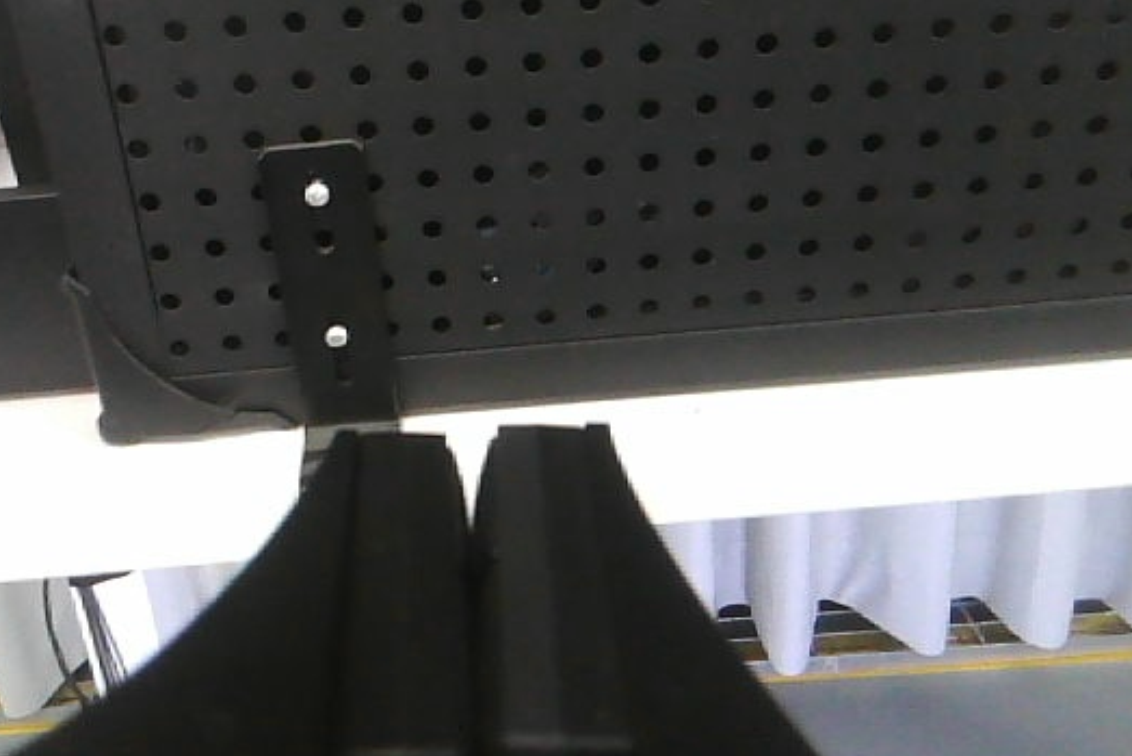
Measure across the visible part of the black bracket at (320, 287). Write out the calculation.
Real size ~ 3.0 cm
Edges: (282, 294), (383, 277)
Size in the image = sqrt((383 - 282)**2 + (294 - 277)**2) = 102 px
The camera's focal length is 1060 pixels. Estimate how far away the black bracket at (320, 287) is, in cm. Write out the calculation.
Depth = focal length * real size / size in the image = 1060 * 3.0 / 102 = 31.2 cm
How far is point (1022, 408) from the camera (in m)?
0.331
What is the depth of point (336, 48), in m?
0.292
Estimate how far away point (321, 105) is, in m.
0.298
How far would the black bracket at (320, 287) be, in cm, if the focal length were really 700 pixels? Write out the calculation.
Depth = focal length * real size / size in the image = 700 * 3.0 / 102 = 20.6 cm
